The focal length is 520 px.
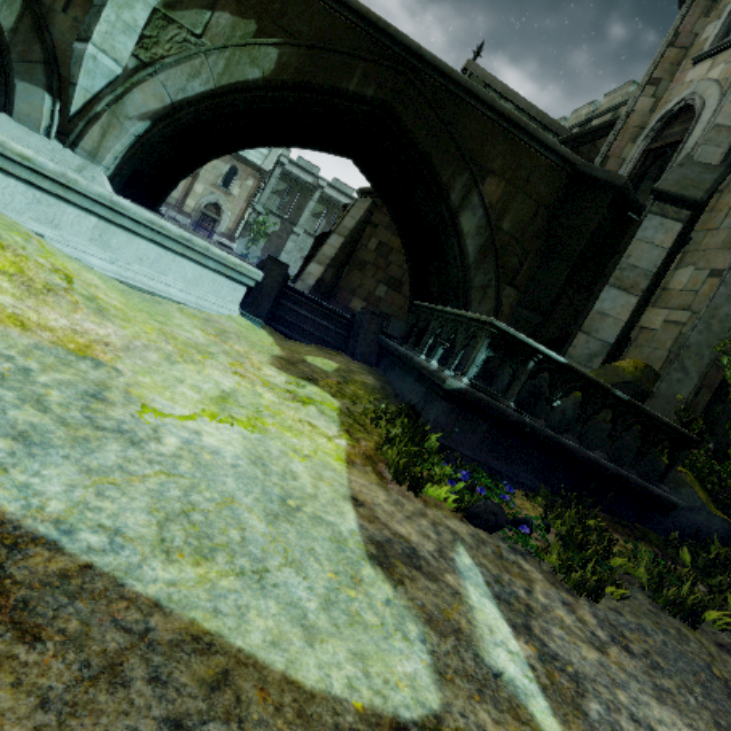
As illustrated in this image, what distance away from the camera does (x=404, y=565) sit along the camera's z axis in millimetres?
3682

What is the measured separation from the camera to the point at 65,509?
239cm

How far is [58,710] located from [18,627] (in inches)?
13.8

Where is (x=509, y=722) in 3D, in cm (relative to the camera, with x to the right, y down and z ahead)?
(76, 190, 272)

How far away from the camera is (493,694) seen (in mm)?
2867

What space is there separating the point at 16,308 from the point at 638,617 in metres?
6.21

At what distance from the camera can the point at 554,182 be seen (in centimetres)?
1055

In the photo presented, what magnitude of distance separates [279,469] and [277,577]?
1.31 metres

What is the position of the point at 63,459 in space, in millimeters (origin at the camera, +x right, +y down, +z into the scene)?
(-1615, 504, 2720)

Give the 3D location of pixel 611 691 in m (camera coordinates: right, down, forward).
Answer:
(1.70, 2.27, 3.56)

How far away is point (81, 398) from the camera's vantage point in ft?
11.2

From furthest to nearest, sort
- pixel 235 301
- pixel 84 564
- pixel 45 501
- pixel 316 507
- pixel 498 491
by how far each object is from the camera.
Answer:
pixel 235 301, pixel 498 491, pixel 316 507, pixel 45 501, pixel 84 564

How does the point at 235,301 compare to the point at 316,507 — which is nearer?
the point at 316,507

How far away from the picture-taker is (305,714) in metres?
2.02

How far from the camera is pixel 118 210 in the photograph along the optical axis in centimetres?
644

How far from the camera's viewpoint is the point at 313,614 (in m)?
2.65

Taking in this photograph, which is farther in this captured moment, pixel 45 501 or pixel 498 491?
pixel 498 491

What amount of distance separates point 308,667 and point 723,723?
363 centimetres

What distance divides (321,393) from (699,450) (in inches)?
260

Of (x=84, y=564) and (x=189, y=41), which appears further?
(x=189, y=41)

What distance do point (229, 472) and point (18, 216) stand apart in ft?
14.5

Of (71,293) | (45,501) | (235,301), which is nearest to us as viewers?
(45,501)

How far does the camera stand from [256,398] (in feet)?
17.4
